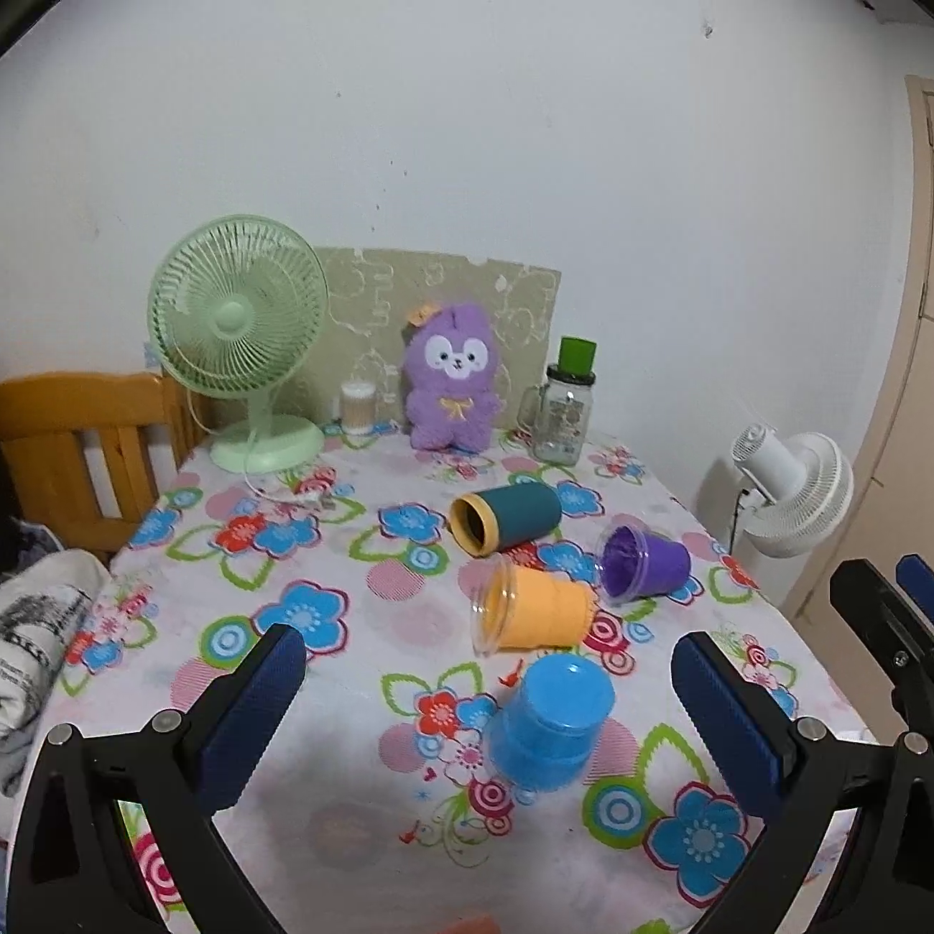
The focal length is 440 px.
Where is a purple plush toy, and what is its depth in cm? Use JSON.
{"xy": [451, 355], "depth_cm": 60.8}
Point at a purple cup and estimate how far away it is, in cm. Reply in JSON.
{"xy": [639, 562], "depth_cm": 37.0}
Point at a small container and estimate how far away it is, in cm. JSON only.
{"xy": [543, 737], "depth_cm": 21.1}
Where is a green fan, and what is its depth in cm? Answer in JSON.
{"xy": [239, 297], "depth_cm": 37.9}
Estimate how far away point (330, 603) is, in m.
0.36
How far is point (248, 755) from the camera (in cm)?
7.2
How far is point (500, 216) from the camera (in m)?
0.58
